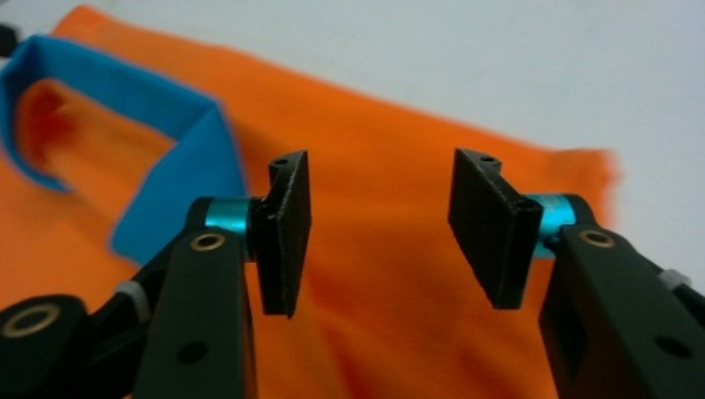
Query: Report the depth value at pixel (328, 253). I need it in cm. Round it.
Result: Roughly 16 cm.
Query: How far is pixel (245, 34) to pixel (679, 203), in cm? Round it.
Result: That's roughly 28 cm.
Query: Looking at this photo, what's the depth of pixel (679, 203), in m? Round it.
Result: About 0.14 m.
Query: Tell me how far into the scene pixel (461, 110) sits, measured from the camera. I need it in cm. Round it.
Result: Around 19 cm.
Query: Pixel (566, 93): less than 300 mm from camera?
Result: Yes
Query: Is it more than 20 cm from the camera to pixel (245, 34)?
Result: Yes
